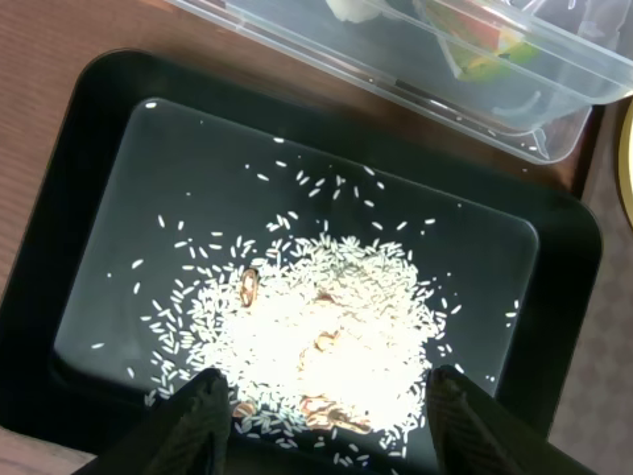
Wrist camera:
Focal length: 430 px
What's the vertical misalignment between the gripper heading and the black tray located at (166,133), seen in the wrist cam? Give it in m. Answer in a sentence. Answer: In the gripper's frame, the black tray's up/down displacement from the approach line is 0.020 meters up.
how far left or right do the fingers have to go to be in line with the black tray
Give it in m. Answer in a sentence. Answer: The side offset from the fingertips to the black tray works out to 0.087 meters left.
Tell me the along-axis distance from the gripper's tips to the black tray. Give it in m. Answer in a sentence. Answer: Along the tool axis, the black tray sits beyond the tool tip by 0.169 meters.
